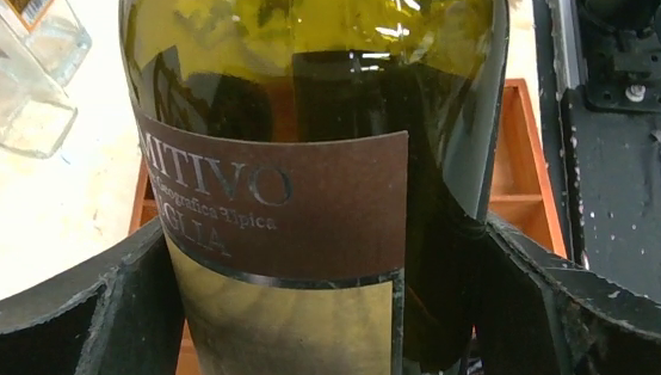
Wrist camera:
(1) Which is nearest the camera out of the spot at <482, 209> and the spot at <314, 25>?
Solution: The spot at <314, 25>
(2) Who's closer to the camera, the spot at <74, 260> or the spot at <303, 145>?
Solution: The spot at <303, 145>
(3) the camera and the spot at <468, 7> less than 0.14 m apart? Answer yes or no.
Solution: Yes
